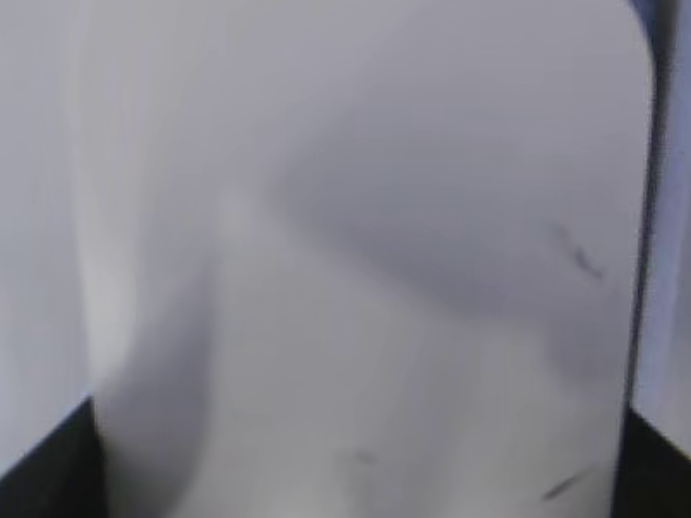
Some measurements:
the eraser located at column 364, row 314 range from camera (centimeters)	9.0
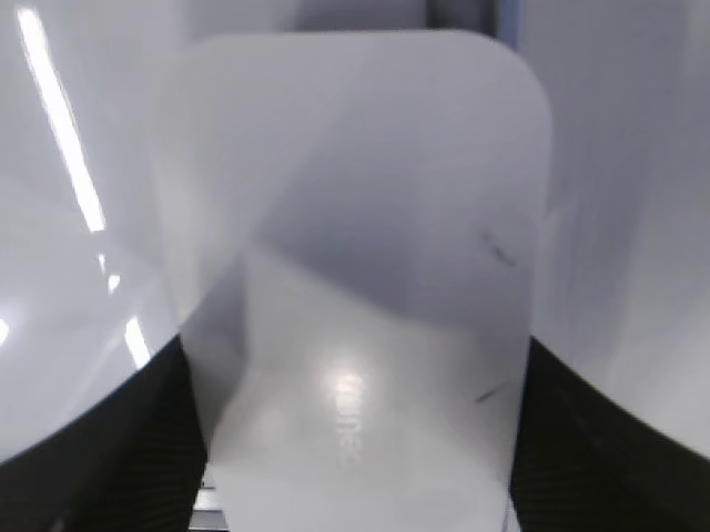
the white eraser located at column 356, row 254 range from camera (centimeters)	8.9
